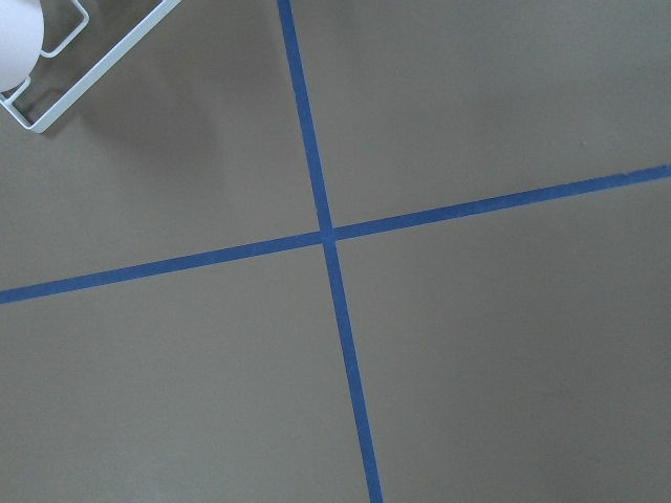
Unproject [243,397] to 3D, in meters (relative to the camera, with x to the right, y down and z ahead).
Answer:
(-0.072, 0.112, 0.382)

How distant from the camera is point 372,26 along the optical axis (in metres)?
0.38

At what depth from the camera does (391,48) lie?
1.231 feet

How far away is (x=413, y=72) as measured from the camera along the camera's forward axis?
376 millimetres

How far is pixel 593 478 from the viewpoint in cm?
38.1

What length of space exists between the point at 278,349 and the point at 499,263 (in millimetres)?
185

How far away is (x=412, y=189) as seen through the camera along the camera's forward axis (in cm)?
37.8

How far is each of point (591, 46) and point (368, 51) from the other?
0.563ft

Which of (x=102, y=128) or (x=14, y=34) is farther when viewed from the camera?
(x=102, y=128)

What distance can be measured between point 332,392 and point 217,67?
0.879ft

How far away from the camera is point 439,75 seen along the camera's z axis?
375 mm

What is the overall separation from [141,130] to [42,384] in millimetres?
214

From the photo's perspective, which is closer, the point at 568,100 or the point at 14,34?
the point at 14,34

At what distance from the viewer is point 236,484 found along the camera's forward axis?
38.4 cm

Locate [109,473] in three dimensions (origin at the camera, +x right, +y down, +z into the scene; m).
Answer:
(-0.179, 0.173, 0.384)

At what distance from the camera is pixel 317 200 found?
0.38 m

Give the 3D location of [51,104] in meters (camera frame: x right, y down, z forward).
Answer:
(-0.221, -0.117, 0.378)

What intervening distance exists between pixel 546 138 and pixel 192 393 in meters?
0.34

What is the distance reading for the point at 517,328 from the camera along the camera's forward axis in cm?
37.9

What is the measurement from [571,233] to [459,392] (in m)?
0.15

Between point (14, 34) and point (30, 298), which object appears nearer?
point (14, 34)
